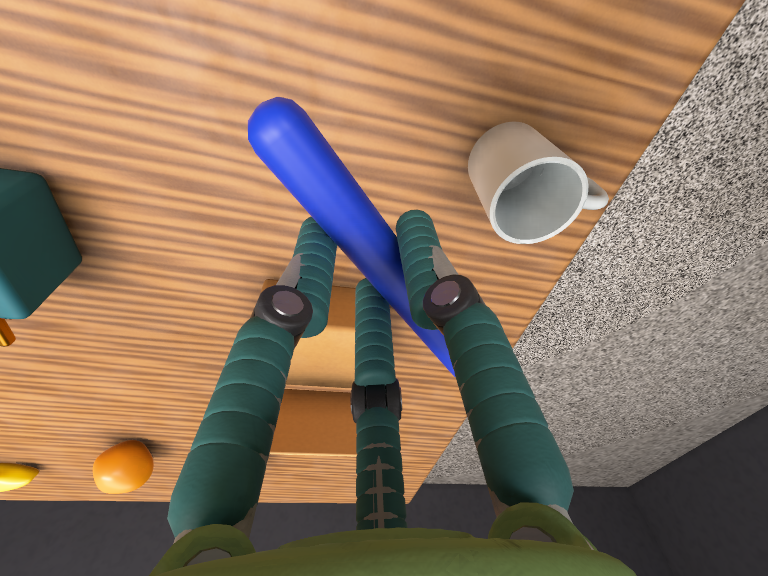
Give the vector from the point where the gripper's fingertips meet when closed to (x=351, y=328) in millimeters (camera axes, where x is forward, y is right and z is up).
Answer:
(236, -28, -49)

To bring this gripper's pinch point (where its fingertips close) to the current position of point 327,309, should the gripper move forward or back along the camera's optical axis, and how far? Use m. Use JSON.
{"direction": "back", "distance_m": 0.031}

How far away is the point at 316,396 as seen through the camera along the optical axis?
1.366 ft

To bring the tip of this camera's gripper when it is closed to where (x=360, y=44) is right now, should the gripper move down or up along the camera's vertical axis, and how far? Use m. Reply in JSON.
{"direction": "up", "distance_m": 0.171}

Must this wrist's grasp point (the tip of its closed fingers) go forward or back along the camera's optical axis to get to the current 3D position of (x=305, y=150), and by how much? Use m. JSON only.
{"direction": "back", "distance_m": 0.034}

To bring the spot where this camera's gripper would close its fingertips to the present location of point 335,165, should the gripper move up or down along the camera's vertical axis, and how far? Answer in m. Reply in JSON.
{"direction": "up", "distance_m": 0.028}

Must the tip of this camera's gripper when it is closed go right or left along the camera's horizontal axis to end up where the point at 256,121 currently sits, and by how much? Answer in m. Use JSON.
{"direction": "left", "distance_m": 0.028}

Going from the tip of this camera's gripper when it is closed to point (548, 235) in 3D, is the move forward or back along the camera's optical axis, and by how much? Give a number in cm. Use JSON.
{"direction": "forward", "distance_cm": 14.6}

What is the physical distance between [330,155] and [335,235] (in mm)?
25

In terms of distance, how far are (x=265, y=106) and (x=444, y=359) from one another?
12.1 cm

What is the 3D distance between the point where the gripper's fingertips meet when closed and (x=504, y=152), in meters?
0.188

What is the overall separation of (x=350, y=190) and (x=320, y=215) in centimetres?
1.2

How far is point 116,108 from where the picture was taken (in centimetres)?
27.9

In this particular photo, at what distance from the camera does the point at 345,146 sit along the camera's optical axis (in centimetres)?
30.7

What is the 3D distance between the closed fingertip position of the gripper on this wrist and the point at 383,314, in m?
0.018

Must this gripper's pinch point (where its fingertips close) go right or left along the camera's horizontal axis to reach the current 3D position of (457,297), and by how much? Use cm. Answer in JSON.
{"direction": "right", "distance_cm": 2.3}

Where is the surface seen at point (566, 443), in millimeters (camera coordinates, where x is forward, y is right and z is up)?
(2705, 1398, -1191)

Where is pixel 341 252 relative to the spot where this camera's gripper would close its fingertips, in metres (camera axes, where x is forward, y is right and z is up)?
(0.252, -0.041, 0.031)

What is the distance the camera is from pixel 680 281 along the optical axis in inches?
63.34

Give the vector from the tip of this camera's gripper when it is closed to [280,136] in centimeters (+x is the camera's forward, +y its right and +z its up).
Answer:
(-3.8, -2.2, 3.2)
